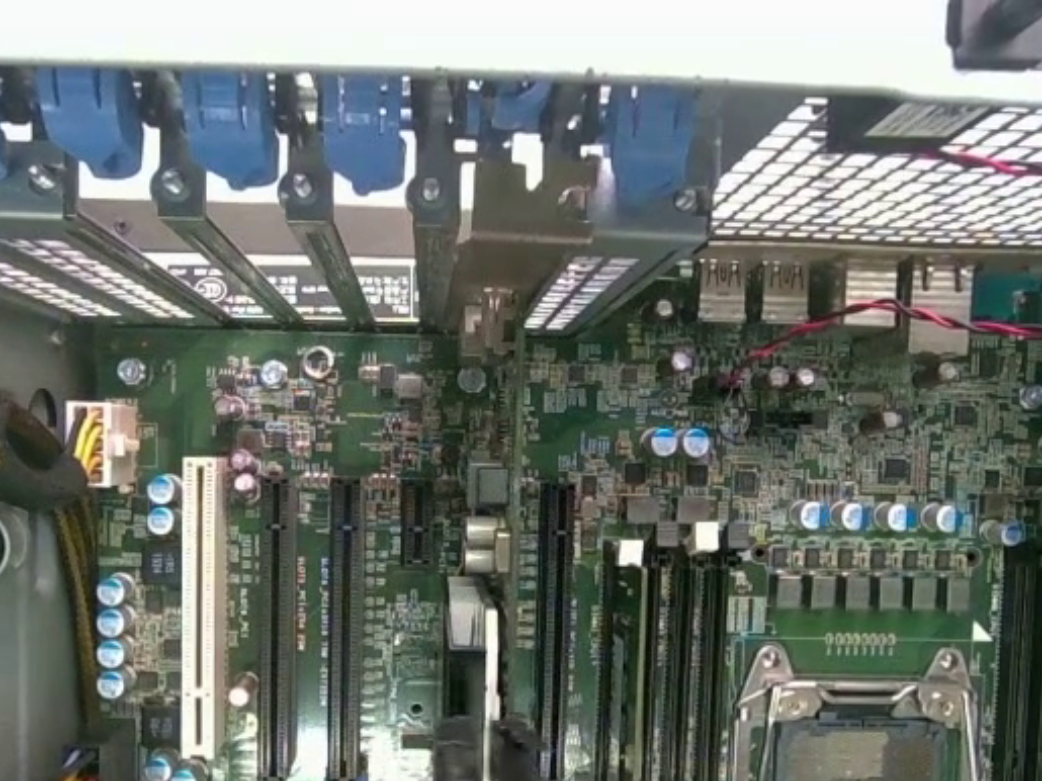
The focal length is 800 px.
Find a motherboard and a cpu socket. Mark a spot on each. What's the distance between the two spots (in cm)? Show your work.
Motherboard: pixel (389, 525), depth: about 23.7 cm
Cpu socket: pixel (854, 779), depth: about 24.2 cm
Difference in the image plane: about 16.2 cm
Depth difference = 24.2 - 23.7 = 0.5 cm
Total distance = sqrt(difference in the image plane^2 + depth difference^2) = sqrt(16.2^2 + 0.5^2) = 16.2 cm
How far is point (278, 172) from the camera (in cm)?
12.2
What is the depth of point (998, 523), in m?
0.239
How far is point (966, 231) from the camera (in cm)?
18.8
